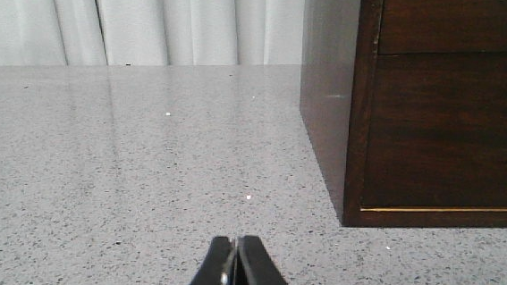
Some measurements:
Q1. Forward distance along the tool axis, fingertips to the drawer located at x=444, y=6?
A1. 6 in

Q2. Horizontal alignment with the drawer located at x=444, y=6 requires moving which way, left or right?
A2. right

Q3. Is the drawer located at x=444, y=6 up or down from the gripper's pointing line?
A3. up

